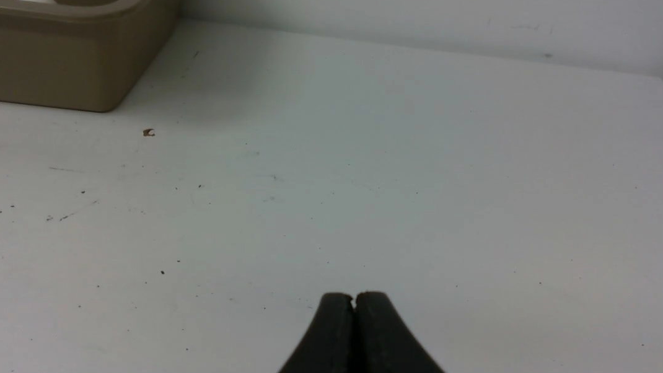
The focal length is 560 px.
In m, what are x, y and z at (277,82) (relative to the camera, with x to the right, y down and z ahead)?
(-0.047, -0.091, 0.492)

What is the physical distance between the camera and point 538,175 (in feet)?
1.382

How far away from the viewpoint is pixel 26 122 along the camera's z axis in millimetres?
405

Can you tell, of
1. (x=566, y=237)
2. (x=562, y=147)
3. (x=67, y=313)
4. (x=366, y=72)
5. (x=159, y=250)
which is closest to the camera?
(x=67, y=313)

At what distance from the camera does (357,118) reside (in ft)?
1.502

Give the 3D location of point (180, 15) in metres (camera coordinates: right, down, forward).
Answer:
(-0.157, -0.178, 0.588)

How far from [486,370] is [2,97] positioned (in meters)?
0.381

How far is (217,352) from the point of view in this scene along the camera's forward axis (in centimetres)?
27.3

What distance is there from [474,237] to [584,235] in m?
0.078

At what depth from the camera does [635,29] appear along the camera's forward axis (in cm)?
56.2

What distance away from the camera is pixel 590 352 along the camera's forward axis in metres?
0.296

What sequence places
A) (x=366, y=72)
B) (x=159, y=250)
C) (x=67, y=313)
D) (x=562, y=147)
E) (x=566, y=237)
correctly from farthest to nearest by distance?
(x=366, y=72) > (x=562, y=147) > (x=566, y=237) > (x=159, y=250) > (x=67, y=313)

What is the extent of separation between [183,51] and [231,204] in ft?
0.727

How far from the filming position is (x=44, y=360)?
260 millimetres

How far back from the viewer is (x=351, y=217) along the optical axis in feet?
1.183

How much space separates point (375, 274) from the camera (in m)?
0.324

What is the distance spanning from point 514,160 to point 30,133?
13.93 inches

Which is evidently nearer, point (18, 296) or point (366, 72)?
point (18, 296)

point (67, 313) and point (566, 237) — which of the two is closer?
point (67, 313)

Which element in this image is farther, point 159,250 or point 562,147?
point 562,147

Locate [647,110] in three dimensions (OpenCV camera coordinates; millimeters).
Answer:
(295, -71, 524)

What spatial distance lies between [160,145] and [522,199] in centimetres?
25.9

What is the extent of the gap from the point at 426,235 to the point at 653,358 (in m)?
0.138
